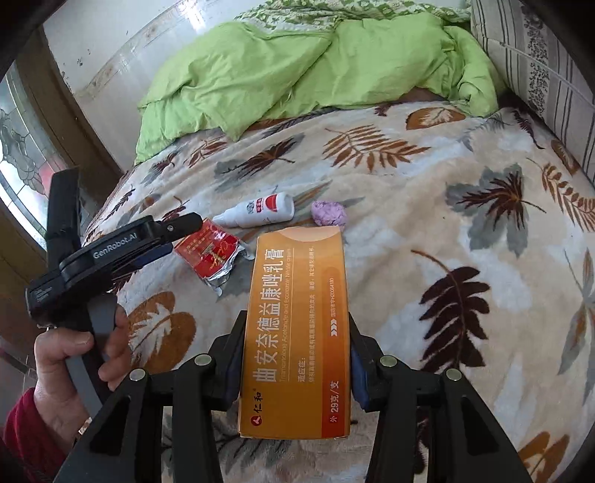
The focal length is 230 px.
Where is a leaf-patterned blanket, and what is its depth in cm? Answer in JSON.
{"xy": [469, 239], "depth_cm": 15.9}
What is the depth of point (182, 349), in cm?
17.5
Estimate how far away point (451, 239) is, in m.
0.167
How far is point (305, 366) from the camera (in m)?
0.085
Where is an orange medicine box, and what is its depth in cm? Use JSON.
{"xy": [294, 395], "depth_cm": 7.9}
